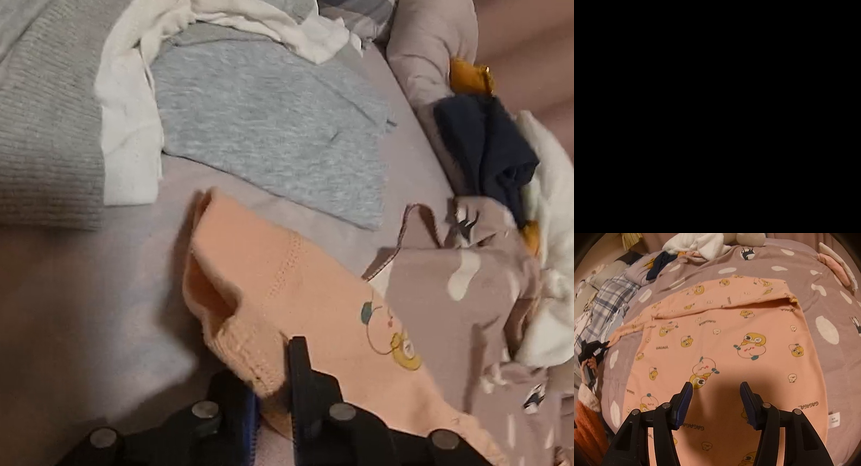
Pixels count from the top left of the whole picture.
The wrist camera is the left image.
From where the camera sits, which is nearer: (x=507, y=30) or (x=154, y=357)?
(x=154, y=357)

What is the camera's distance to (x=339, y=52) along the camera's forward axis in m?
0.24

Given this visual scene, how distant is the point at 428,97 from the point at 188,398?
0.52 metres

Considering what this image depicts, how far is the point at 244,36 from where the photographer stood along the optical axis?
0.512ft

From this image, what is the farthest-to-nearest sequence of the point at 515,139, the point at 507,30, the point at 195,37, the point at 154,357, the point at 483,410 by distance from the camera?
the point at 507,30 > the point at 515,139 > the point at 483,410 > the point at 195,37 > the point at 154,357

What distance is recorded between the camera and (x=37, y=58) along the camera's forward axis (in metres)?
0.07

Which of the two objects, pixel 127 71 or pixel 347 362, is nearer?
pixel 127 71

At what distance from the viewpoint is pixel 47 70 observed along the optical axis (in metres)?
0.07

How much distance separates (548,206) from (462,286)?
34.9cm

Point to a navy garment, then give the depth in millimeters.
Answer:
[489,146], 441 millimeters

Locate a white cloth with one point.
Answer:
[138, 86]

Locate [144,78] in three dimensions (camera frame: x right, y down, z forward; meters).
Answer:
(-0.052, -0.059, 0.107)

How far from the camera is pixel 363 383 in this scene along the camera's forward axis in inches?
5.04

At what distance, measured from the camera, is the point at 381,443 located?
6.0 centimetres

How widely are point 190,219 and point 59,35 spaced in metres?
0.08

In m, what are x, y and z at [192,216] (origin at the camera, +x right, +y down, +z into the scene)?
(-0.033, -0.006, 0.115)

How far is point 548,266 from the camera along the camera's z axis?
0.46 meters

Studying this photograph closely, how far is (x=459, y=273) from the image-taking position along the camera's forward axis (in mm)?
294
